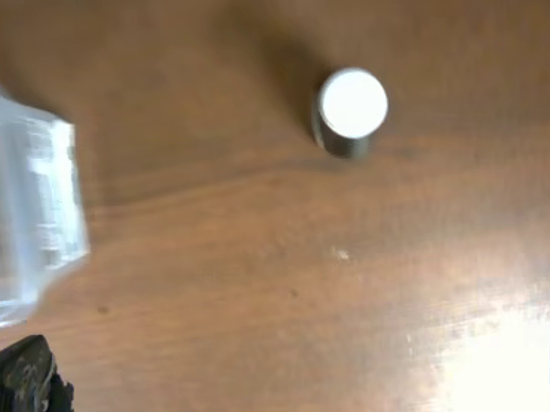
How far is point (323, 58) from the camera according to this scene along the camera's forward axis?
330 millimetres

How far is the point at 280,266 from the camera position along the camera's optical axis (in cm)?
34.7

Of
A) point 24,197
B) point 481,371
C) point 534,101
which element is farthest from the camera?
point 481,371

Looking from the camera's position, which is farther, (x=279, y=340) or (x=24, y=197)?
(x=279, y=340)

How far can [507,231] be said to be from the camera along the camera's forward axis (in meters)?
0.34

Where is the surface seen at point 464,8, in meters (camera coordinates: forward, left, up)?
(0.323, -0.131, 0.137)

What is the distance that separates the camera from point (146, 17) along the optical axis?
333 mm

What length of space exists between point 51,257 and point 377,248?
21.1 cm

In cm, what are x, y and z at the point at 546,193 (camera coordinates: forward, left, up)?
(33.4, -19.1, 0.9)

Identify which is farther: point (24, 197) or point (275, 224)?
point (275, 224)

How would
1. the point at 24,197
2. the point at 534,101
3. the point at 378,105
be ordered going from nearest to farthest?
the point at 378,105
the point at 24,197
the point at 534,101

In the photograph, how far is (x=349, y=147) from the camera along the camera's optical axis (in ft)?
0.91

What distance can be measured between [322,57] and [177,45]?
0.10 m

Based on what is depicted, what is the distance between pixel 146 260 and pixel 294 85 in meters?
0.16

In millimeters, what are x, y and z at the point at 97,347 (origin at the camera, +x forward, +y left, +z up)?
(359, 130, -104)

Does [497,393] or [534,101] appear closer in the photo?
[534,101]

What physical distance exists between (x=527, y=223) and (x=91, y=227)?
1.018 feet

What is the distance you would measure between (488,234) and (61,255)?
28.4cm

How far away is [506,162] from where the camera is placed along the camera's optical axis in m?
0.33

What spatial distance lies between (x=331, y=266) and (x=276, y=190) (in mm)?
67

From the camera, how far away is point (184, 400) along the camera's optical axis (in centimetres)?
36.0

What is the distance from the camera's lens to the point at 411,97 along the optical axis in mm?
331

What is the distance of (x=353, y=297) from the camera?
347 millimetres
